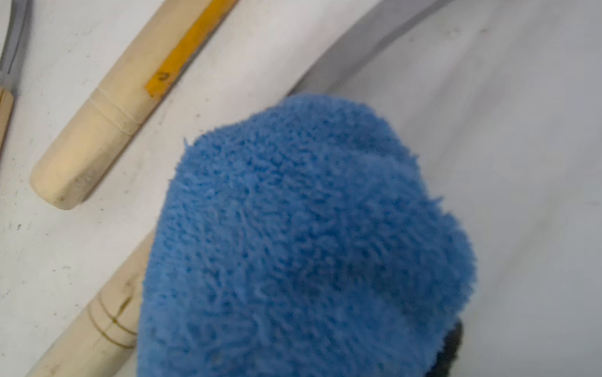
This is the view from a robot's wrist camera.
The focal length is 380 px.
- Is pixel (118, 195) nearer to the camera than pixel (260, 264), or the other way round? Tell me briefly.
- Pixel (260, 264), I think.
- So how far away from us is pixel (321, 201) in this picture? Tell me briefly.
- The depth is 7.2 cm.
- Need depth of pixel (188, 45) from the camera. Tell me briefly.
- 16.1 cm, roughly.
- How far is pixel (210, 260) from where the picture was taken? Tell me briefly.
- Maybe 6.7 cm.
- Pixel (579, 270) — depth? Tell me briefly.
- About 10.9 cm from the camera.
